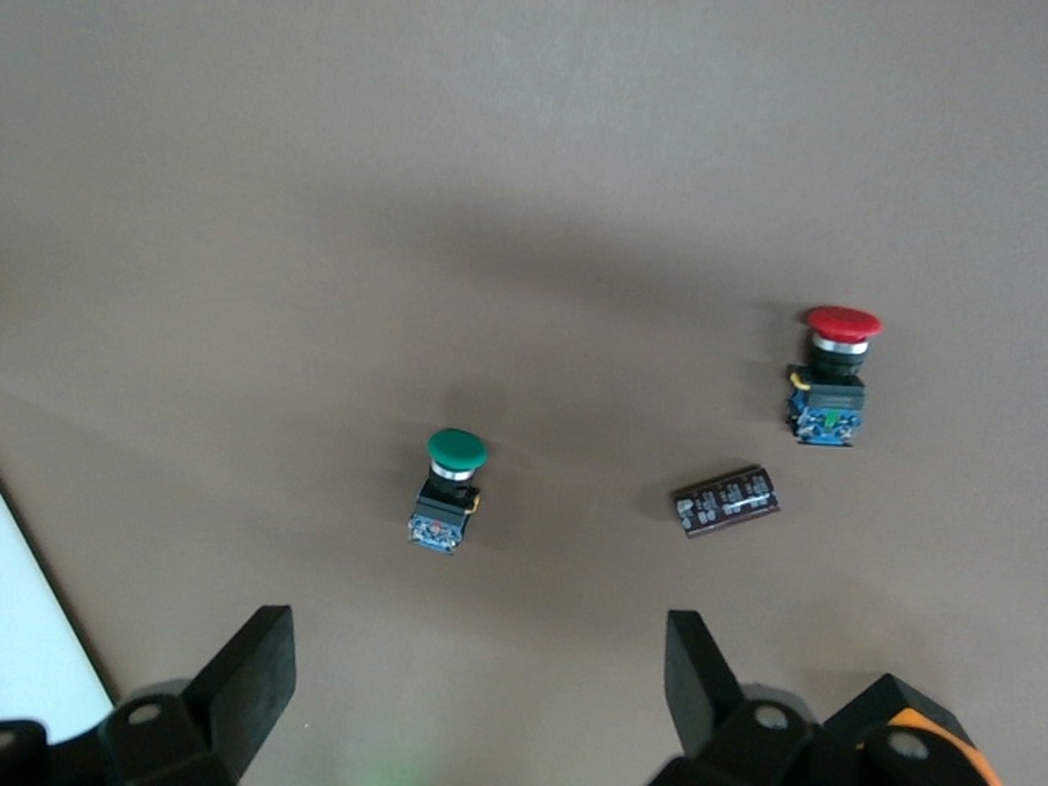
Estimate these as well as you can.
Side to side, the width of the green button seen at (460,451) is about 36mm.
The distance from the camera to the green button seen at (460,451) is 401mm.
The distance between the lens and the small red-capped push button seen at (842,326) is 351mm.
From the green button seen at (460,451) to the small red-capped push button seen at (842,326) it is 235mm.
